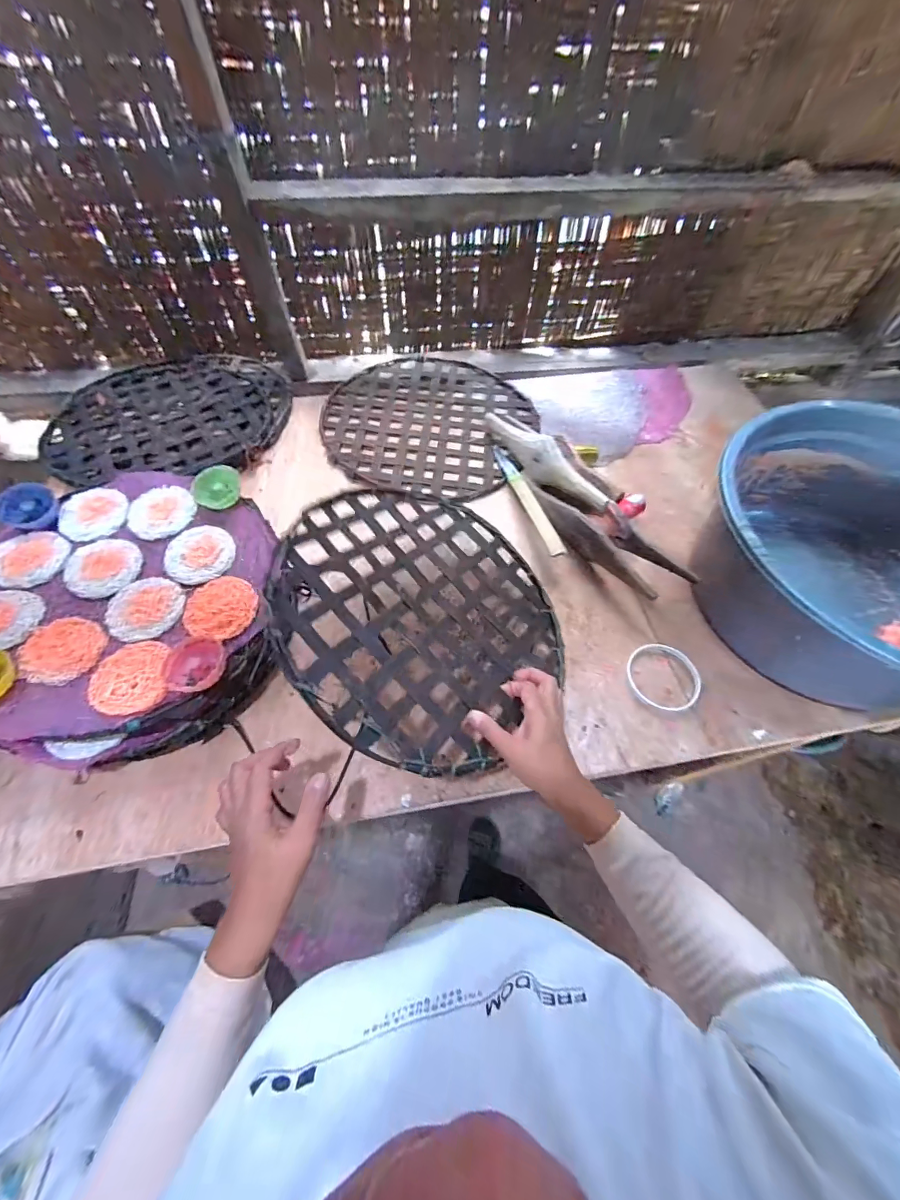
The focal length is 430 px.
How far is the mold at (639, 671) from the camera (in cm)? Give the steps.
Endpoints: (626, 678), (701, 678)
True size: about 9.7 cm
Apparent size = 701 - 626 = 75 px
Depth = focal length * true size / apparent size = 430 * 9.7 / 75 = 55.6 cm
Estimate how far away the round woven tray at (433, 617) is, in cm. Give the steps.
Endpoints: (268, 630), (560, 630)
True size: about 33.5 cm
Apparent size = 560 - 268 = 292 px
Depth = focal length * true size / apparent size = 430 * 33.5 / 292 = 49.3 cm
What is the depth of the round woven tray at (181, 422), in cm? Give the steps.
Endpoints: (41, 436), (292, 403)
True size: about 45.5 cm
Apparent size = sqrt((292 - 41)^2 + (436 - 403)^2) = 253 px
Depth = focal length * true size / apparent size = 430 * 45.5 / 253 = 77.3 cm
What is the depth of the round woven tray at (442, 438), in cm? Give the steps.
Endpoints: (330, 393), (539, 429)
True size: about 39.1 cm
Apparent size = sqrt((539 - 330)^2 + (429 - 393)^2) = 212 px
Depth = focal length * true size / apparent size = 430 * 39.1 / 212 = 79.3 cm
